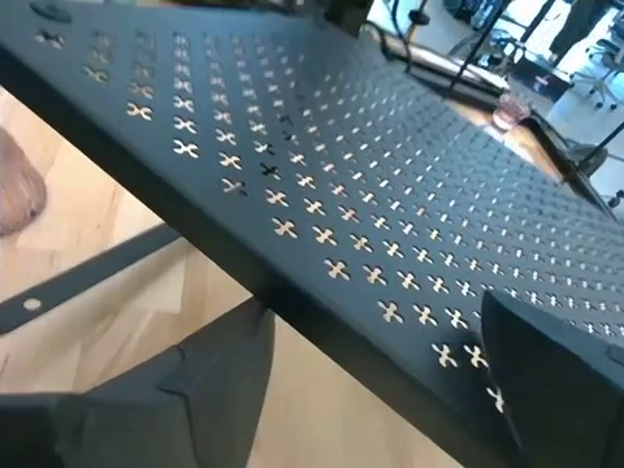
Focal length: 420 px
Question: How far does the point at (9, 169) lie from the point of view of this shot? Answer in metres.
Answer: 0.264 m.

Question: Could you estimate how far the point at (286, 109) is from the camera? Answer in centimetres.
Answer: 14.9 cm.

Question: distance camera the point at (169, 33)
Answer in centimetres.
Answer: 14.8 cm.

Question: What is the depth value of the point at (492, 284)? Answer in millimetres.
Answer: 127 mm.

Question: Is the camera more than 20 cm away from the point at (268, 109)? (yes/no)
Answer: No.

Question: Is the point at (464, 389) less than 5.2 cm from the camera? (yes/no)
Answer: No.

